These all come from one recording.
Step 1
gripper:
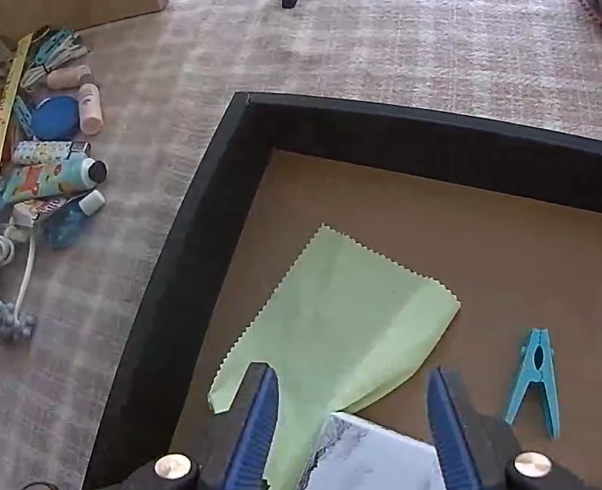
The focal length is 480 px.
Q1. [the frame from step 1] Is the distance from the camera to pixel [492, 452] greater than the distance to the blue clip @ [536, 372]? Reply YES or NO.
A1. NO

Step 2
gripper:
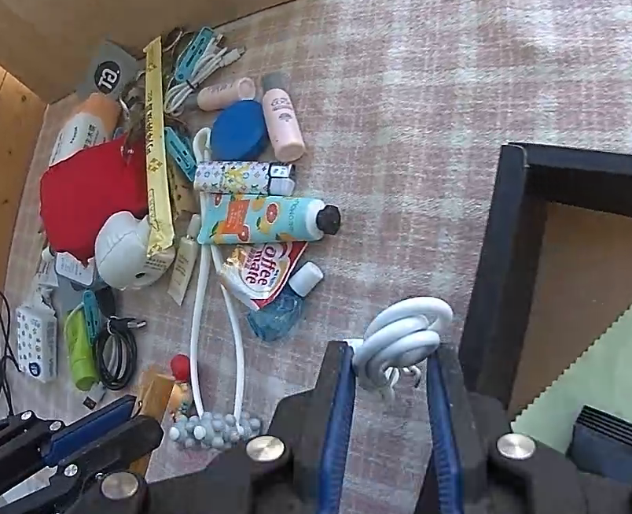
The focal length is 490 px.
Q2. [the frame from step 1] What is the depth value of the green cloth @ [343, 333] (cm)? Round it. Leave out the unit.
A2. 24

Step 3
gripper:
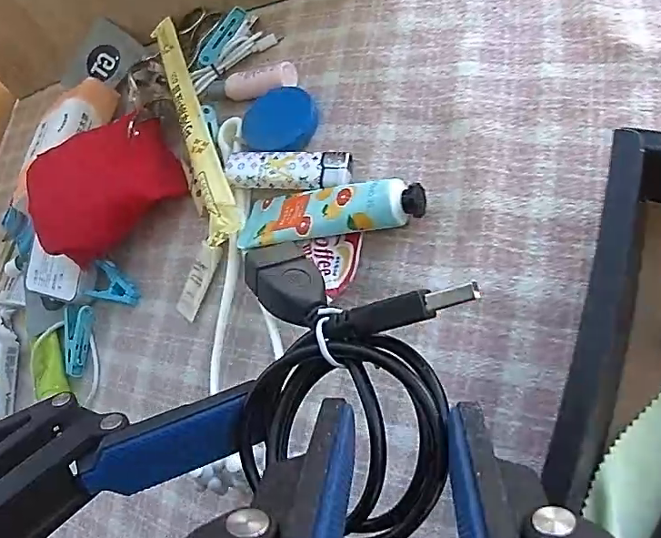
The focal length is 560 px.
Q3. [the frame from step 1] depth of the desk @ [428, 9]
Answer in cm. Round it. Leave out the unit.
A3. 34

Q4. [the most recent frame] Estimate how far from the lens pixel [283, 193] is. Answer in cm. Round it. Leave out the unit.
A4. 34

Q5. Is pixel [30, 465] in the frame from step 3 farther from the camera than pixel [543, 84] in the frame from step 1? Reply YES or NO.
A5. NO

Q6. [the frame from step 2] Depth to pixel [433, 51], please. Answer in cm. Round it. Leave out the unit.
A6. 27

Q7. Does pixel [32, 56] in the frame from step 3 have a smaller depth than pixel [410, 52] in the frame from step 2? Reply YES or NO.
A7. NO

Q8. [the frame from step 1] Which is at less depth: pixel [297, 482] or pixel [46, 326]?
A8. pixel [297, 482]

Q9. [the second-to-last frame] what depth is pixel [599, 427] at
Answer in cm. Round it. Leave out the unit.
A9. 18

